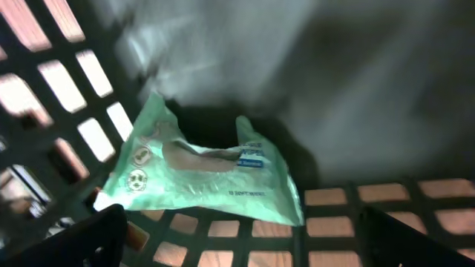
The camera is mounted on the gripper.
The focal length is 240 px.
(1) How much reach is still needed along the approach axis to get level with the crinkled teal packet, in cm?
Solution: 5.0
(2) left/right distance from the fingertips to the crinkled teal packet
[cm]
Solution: 3.9 to the left
